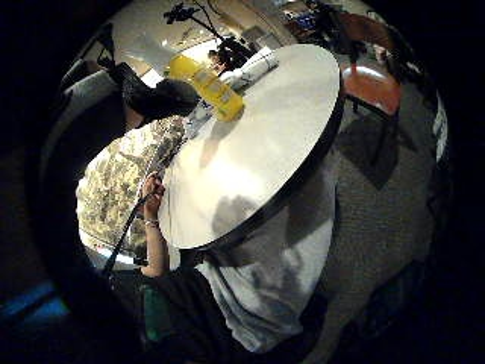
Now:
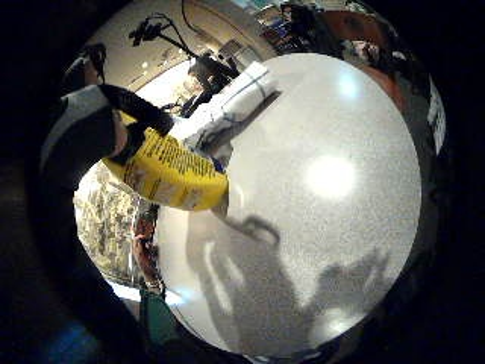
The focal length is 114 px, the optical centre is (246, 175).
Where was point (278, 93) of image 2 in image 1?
[278, 66]
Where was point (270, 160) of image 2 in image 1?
[265, 92]
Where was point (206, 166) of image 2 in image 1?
[229, 94]
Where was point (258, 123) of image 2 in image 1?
[264, 82]
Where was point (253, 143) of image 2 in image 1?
[258, 88]
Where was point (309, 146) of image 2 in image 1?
[284, 82]
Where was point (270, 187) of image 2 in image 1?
[263, 100]
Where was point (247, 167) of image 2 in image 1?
[252, 98]
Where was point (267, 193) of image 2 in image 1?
[261, 103]
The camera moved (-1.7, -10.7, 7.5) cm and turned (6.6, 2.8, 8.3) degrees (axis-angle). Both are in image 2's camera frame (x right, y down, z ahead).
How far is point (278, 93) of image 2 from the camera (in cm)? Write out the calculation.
Match in image 1: (278, 66)
Lens distortion: too large to triangulate
Depth by eye ~ 13.2 cm
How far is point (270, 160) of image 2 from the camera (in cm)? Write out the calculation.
Match in image 1: (265, 92)
Lens distortion: too large to triangulate
Depth by eye ~ 10.2 cm
